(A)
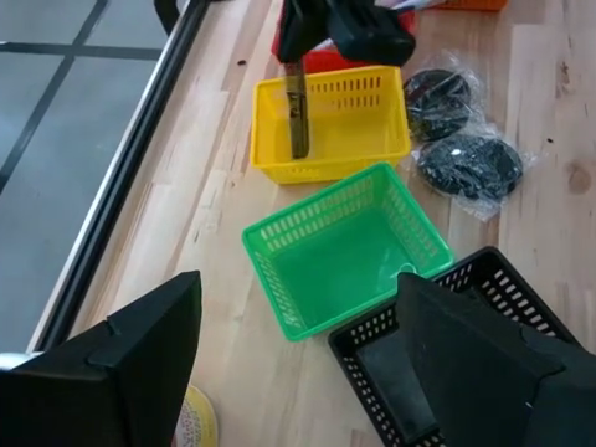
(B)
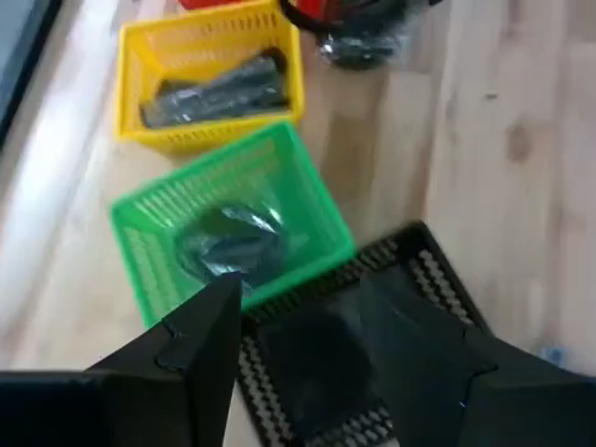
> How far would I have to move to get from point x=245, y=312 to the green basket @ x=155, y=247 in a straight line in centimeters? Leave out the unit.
10.2
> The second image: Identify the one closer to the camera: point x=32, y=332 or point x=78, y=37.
point x=32, y=332
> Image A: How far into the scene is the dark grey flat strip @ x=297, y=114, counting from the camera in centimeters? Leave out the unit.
39.8
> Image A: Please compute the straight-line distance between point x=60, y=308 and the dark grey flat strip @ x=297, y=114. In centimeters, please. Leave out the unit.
32.2
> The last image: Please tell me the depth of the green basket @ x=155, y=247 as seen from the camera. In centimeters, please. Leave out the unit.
32.1
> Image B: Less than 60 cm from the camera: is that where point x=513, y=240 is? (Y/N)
Y.
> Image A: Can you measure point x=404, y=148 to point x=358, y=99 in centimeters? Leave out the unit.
10.5
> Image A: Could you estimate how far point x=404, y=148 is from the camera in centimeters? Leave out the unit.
38.4
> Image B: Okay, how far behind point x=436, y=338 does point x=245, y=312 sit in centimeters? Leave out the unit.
20.1
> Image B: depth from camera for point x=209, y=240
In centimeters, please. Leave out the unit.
30.4
